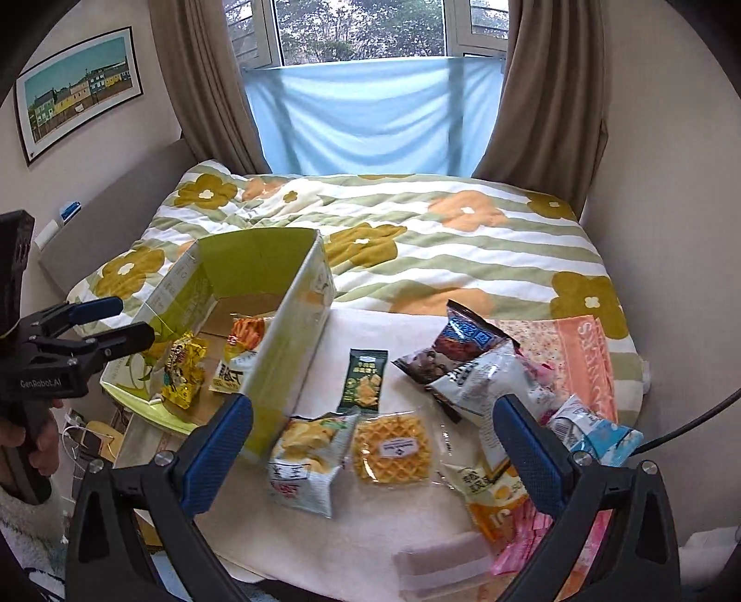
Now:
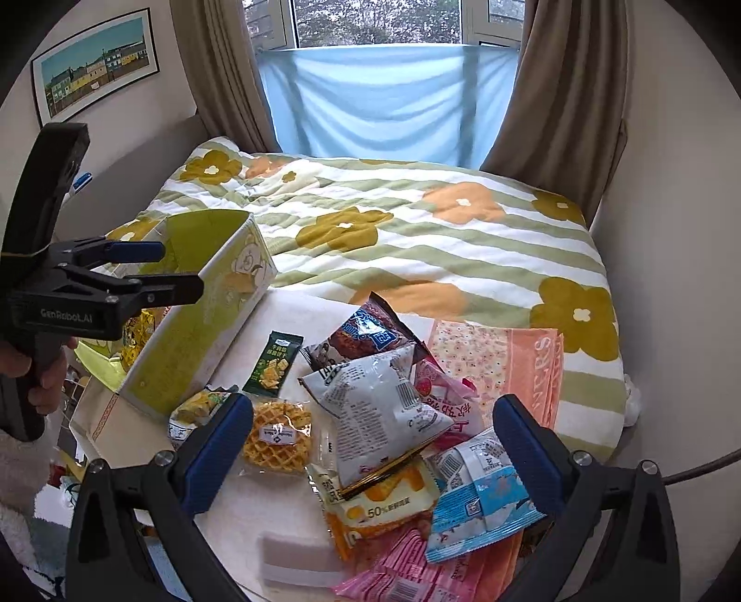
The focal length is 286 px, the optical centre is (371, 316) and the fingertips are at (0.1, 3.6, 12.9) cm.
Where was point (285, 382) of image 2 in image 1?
[382, 397]
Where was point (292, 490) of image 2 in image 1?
[419, 498]
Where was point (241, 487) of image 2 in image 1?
[363, 512]
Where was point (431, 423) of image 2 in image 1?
[548, 398]
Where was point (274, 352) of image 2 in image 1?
[362, 369]
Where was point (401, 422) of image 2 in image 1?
[533, 401]
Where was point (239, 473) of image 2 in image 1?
[360, 498]
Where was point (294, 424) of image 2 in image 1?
[412, 434]
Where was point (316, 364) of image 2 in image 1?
[416, 373]
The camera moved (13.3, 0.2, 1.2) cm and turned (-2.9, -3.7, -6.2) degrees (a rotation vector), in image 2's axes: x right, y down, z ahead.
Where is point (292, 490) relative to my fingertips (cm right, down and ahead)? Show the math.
In image 1: (419, 498)
Lens distortion: too large to triangulate
Estimated depth ≈ 25.8 cm
Right of the camera ≈ -8.6 cm
Down from the camera ≈ 18.8 cm
From the fingertips = (right, down, depth) − fingertips = (-8.6, 18.8, 25.8) − (0.1, 3.6, 12.9) = (-8.7, 15.2, 12.9) cm
Would closing now pinch that exact spot? no
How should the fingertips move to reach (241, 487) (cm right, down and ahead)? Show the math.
In image 1: (363, 512)
Lens distortion: too large to triangulate
Estimated depth ≈ 25.6 cm
Right of the camera ≈ -14.7 cm
Down from the camera ≈ 19.4 cm
From the fingertips = (right, down, depth) − fingertips = (-14.7, 19.4, 25.6) − (0.1, 3.6, 12.9) = (-14.8, 15.8, 12.7) cm
Would closing now pinch that exact spot? no
